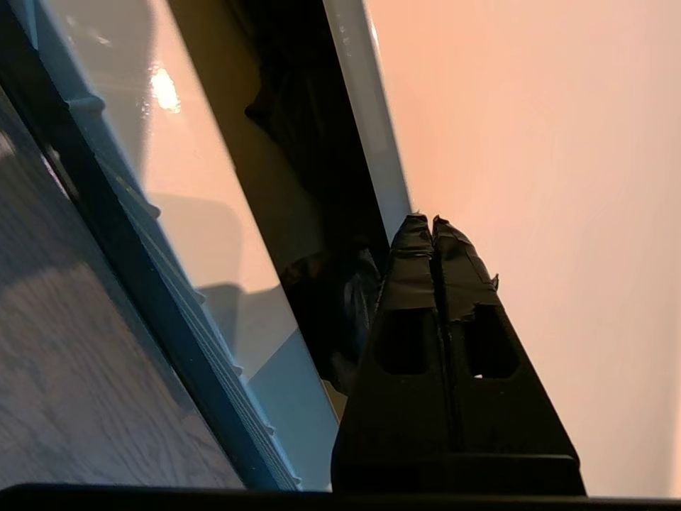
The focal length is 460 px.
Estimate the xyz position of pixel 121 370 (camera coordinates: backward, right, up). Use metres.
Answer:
(-0.514, -0.233, -0.124)

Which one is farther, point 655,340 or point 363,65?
point 655,340

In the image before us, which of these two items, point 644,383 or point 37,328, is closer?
point 644,383

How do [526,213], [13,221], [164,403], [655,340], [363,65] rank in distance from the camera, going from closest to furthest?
[363,65], [526,213], [655,340], [13,221], [164,403]

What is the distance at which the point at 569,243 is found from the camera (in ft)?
0.60

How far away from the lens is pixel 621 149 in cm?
18.6

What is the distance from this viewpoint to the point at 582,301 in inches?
7.90

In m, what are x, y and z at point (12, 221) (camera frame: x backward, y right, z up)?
(-0.434, -0.290, 0.030)

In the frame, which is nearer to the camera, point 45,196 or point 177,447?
point 45,196

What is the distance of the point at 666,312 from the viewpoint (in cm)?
24.7

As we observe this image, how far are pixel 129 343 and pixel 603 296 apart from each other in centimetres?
46.9

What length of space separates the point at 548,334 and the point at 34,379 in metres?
0.49

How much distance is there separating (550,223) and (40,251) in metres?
0.45

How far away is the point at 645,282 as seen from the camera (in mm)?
225

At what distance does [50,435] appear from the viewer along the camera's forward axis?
0.50m

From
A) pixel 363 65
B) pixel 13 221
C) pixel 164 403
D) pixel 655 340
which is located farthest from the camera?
pixel 164 403

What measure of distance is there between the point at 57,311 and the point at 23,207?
0.10 metres

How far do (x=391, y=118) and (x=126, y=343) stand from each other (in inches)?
18.52

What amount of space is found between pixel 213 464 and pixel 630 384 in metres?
0.52

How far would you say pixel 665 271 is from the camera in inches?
9.12

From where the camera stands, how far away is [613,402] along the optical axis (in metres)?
0.24

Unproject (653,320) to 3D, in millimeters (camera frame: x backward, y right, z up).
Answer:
(-241, 178, -37)

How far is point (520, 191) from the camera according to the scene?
165 millimetres
